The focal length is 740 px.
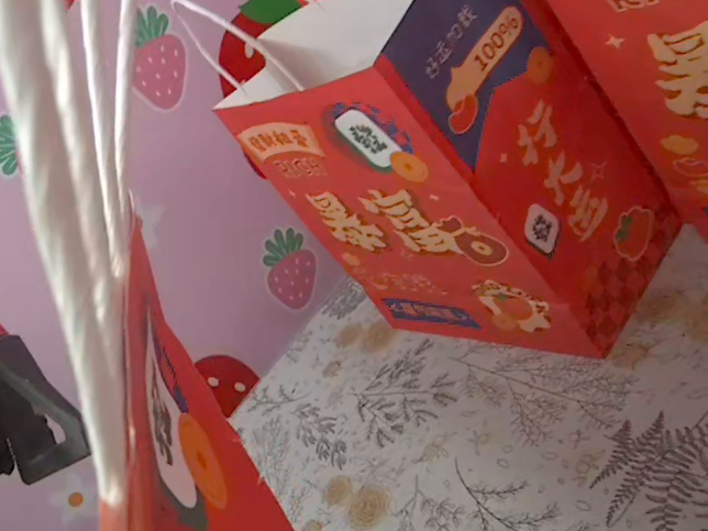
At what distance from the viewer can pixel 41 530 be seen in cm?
79.5

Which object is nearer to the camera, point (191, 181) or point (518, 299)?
point (518, 299)

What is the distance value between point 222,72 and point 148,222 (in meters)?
0.163

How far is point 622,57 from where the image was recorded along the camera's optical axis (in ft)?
1.691

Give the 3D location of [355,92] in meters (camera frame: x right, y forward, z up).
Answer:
(-0.005, 0.483, 0.094)

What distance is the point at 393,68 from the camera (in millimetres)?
471

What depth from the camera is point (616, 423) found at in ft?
1.827

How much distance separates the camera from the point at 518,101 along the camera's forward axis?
53.3 cm

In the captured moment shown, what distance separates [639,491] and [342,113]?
0.927 ft

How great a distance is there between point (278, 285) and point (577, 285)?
39.1 cm

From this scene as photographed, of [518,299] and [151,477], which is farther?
[518,299]

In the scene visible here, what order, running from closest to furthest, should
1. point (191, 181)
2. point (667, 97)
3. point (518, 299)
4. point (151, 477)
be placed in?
point (151, 477)
point (667, 97)
point (518, 299)
point (191, 181)

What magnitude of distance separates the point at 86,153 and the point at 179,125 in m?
0.730

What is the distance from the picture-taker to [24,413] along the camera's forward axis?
0.295 metres

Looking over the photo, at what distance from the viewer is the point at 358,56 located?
59.1 cm

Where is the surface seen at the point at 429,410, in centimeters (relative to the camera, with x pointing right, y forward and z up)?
(5.6, 65.8, -11.4)

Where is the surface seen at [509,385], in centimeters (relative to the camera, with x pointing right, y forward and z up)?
(11.0, 62.9, -8.9)

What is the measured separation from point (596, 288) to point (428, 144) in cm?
17.3

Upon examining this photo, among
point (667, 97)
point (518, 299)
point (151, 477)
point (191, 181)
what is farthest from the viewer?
point (191, 181)

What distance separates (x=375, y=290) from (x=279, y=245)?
0.657 feet

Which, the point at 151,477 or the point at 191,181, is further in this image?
the point at 191,181

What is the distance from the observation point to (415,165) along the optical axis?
513 mm

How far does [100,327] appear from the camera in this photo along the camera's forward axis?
0.310ft
